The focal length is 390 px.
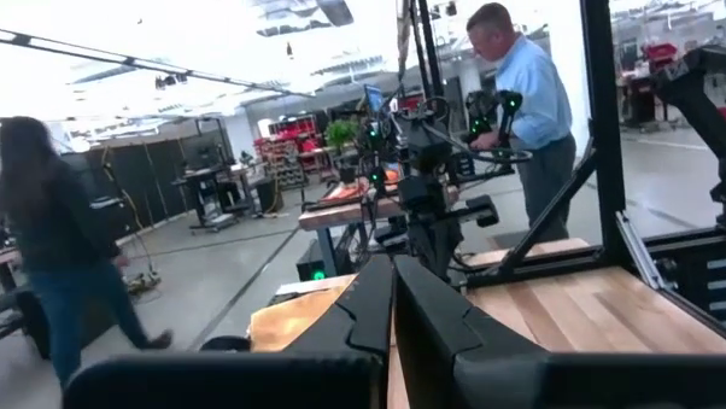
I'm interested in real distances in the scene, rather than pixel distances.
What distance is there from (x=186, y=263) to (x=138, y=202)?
110.2 centimetres

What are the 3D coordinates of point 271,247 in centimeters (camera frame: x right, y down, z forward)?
(-95.5, 45.6, 409.6)

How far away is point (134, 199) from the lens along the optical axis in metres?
4.583

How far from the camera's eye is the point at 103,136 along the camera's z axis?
4.658 metres

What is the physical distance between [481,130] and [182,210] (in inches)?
197.52

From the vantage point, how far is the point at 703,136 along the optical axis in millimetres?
767

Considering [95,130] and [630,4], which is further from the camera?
[95,130]

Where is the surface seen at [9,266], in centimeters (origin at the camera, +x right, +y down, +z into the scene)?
(-286.8, 49.9, 312.3)

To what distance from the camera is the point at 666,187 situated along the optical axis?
3080 mm

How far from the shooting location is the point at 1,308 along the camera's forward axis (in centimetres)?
285.9

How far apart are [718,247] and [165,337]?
2842 millimetres

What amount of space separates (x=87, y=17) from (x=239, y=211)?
2651mm

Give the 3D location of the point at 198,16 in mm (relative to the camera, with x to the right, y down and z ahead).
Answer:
(-1879, -2147, 4439)

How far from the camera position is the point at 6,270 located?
310.9cm

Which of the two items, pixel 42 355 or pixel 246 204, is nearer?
pixel 42 355

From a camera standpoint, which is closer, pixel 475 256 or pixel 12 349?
pixel 475 256

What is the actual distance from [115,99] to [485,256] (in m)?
5.203

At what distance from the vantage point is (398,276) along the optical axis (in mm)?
92

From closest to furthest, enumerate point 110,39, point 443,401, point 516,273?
point 443,401 < point 516,273 < point 110,39

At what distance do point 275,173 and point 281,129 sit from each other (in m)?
0.566

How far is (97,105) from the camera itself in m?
4.611

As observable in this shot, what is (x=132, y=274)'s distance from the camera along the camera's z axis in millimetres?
4011

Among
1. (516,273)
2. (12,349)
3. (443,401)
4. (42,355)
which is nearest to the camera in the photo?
(443,401)
